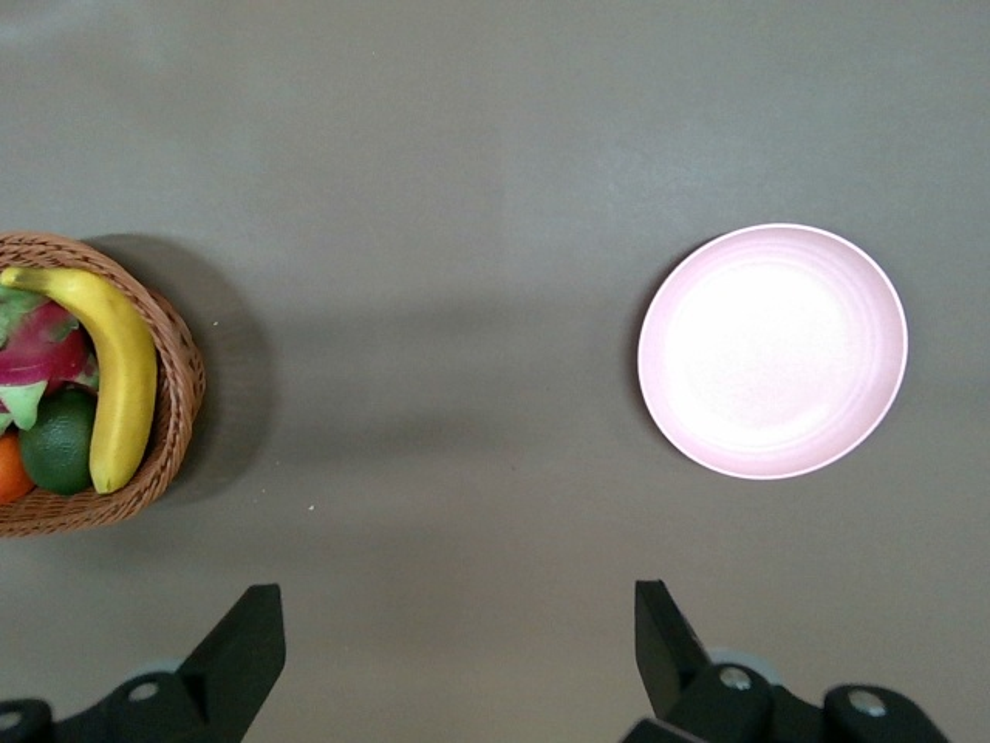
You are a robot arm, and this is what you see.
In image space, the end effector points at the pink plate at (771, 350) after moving up.
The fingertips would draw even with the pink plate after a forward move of 31.1 centimeters.
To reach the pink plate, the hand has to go right.
